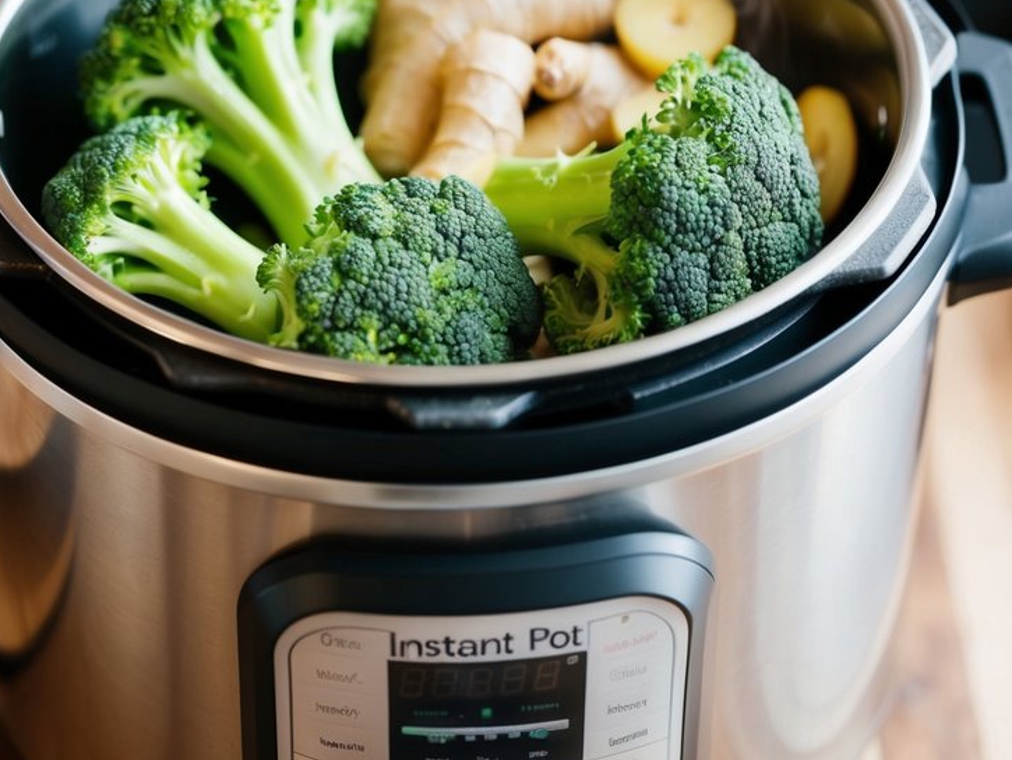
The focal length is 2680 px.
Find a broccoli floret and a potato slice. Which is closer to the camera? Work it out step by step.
Broccoli floret: pixel (669, 208), depth ≈ 57.3 cm
Potato slice: pixel (829, 144), depth ≈ 65.6 cm
Compare the depths: 57.3 < 65.6
Closer: broccoli floret
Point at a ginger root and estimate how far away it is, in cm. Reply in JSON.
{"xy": [459, 11], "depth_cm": 68.1}
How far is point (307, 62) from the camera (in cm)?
67.1
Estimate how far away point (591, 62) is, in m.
0.673
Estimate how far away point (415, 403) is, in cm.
53.0
